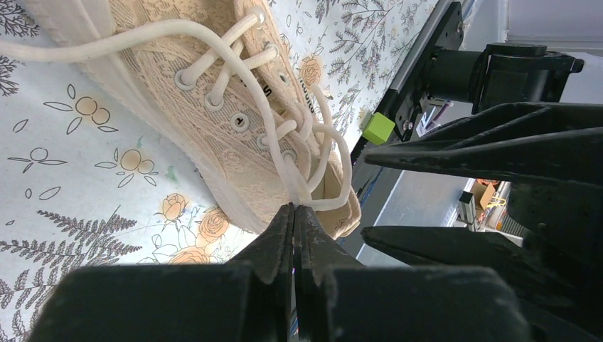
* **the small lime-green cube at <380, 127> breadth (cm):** 3
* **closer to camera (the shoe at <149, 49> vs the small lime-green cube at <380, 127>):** shoe
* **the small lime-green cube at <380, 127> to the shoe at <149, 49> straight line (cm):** 27
